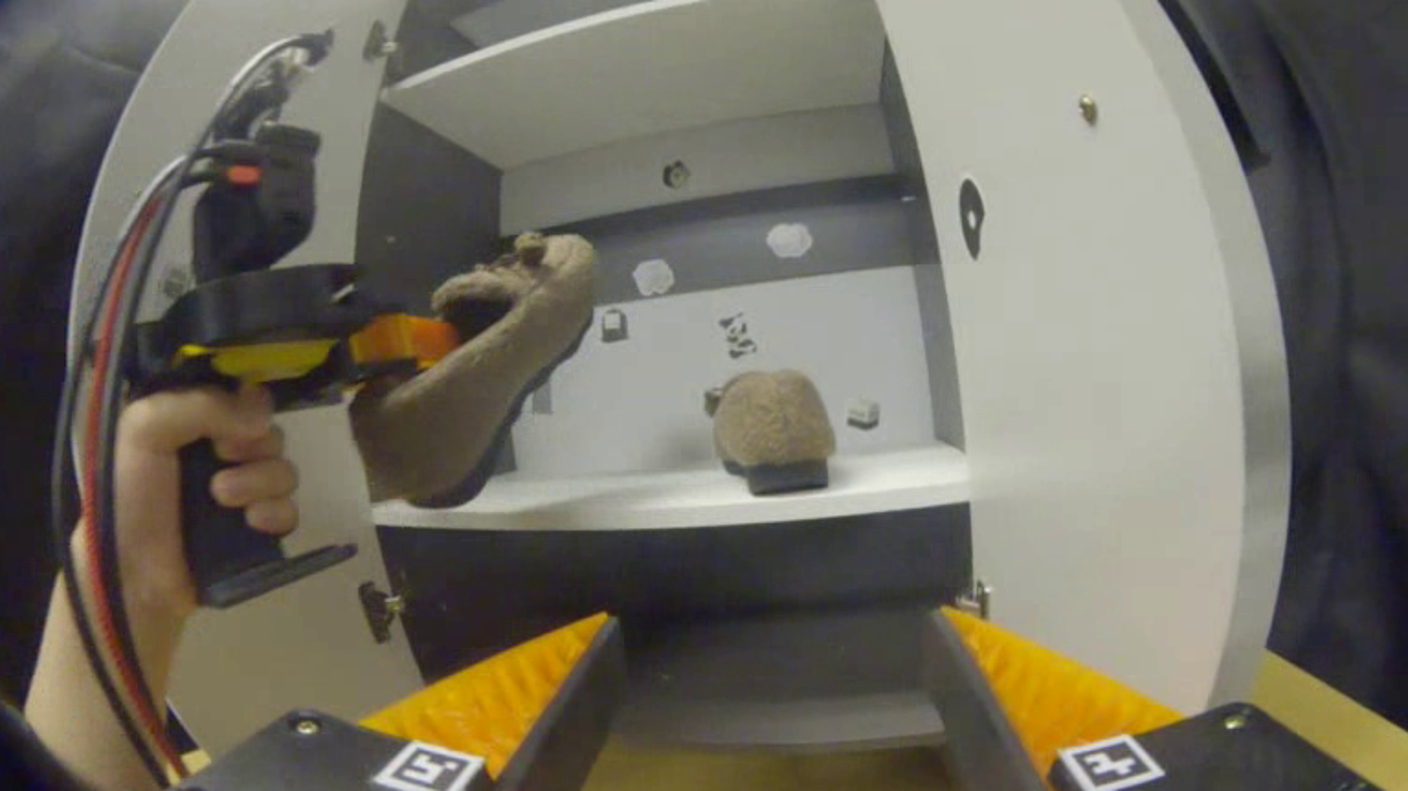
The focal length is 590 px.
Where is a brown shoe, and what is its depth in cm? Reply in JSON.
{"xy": [773, 434], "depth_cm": 36.2}
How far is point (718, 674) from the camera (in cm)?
42.2
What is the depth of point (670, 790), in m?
0.38
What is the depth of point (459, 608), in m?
0.46
